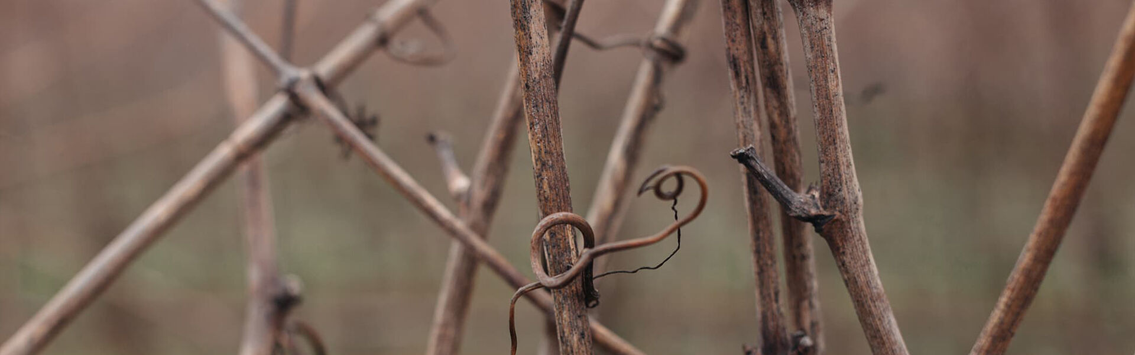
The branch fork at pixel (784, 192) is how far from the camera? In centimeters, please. 22.7
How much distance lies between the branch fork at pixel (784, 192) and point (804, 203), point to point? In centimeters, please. 0.5
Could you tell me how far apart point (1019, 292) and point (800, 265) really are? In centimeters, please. 6.6
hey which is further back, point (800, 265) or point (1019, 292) point (800, 265)
